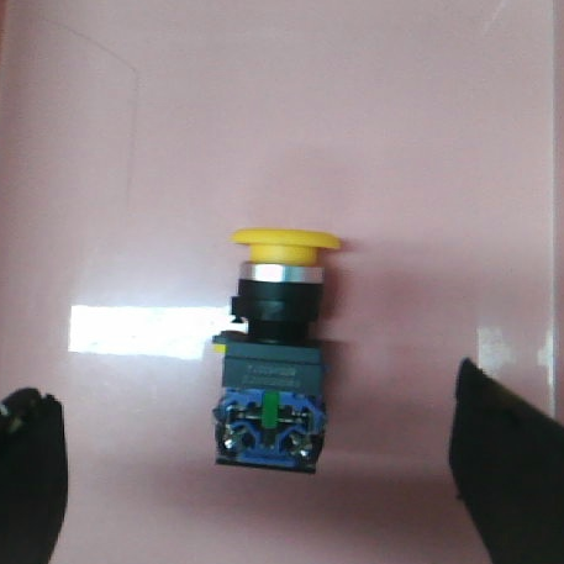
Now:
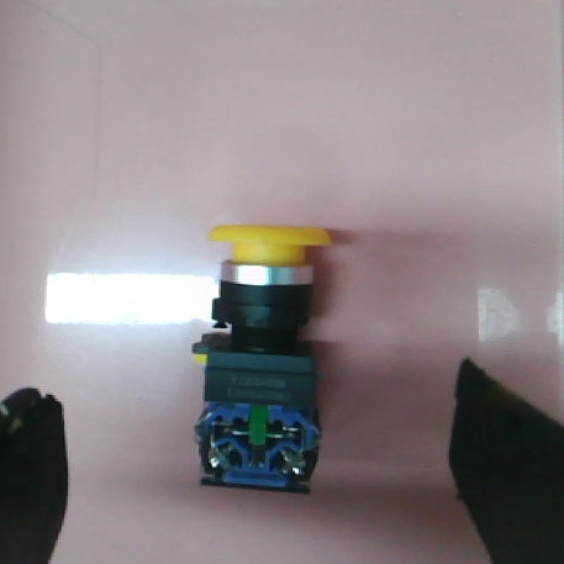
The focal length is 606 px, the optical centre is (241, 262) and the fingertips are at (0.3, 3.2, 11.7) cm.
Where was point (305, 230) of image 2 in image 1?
[317, 234]
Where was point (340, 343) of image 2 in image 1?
[345, 344]
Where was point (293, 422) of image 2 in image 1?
[302, 408]
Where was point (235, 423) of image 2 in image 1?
[249, 408]
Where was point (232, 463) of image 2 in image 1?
[246, 444]
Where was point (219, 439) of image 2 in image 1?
[234, 422]
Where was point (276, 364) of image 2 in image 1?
[288, 355]
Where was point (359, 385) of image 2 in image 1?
[363, 384]
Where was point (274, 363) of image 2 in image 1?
[286, 353]
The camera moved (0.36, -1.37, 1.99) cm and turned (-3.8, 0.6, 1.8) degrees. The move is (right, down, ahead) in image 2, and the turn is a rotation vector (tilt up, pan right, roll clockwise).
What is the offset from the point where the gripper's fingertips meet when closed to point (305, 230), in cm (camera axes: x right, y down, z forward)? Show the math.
Same point in image 1: (317, 234)
Lens distortion: small
Corrected for the turn = (317, 234) rotated by (3.8, -0.6, -1.8) degrees = (309, 191)
Parallax in y = 191 − 230 = -39 px
Pixels from centre = 191 − 262 = -71 px
Depth = (focal length × move down − pixels from centre × move ahead) ÷ parallax = (606 × (-1.37) − (-71) × 1.99) ÷ (-39) = (-830.22 − (-141.29)) ÷ (-39) = -688.93 ÷ (-39) = 17.7 cm
Right of the camera = (x − centre x) × depth ÷ focal length = (305 − 241) × 17.7 ÷ 606 = 1.9 cm
Down from the camera = (y − centre y) × depth ÷ focal length = (230 − 262) × 17.7 ÷ 606 = -0.9 cm
From the fingertips = (right, down, depth) − fingertips = (1.9, -0.9, 17.7) − (0.3, 3.2, 11.7) = (1.6, -4.1, 6.0) cm
Is that point where the fingertips would close? no
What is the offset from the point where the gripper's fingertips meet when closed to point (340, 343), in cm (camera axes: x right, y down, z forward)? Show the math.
Same point in image 1: (345, 344)
Lens distortion: small
Corrected for the turn = (345, 344) rotated by (3.8, -0.6, -1.8) degrees = (340, 300)
Parallax in y = 300 − 343 = -43 px
Pixels from centre = 300 − 262 = 38 px
Depth = (focal length × move down − pixels from centre × move ahead) ÷ parallax = (606 × (-1.37) − 38 × 1.99) ÷ (-43) = (-830.22 − 75.62) ÷ (-43) = -905.84 ÷ (-43) = 21.1 cm
Right of the camera = (x − centre x) × depth ÷ focal length = (340 − 241) × 21.1 ÷ 606 = 3.4 cm
Down from the camera = (y − centre y) × depth ÷ focal length = (343 − 262) × 21.1 ÷ 606 = 2.8 cm
From the fingertips = (right, down, depth) − fingertips = (3.4, 2.8, 21.1) − (0.3, 3.2, 11.7) = (3.1, -0.4, 9.4) cm
Is that point where the fingertips would close? no
